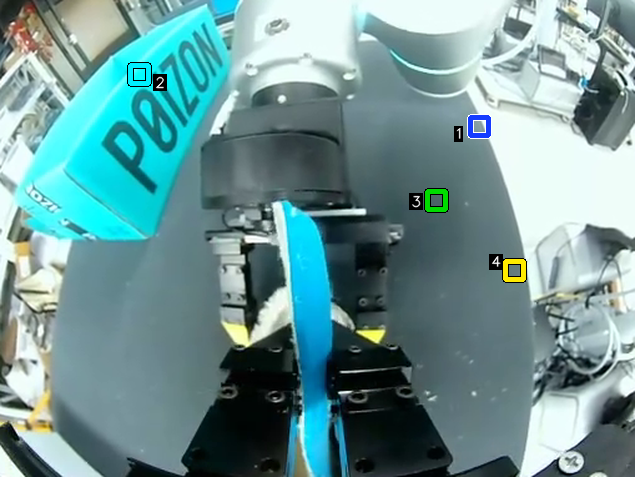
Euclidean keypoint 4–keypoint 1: 19 centimeters
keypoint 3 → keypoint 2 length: 37 centimeters
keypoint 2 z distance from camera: 22 centimeters
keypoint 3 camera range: 24 centimeters
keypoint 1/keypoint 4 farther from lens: Keypoint 1
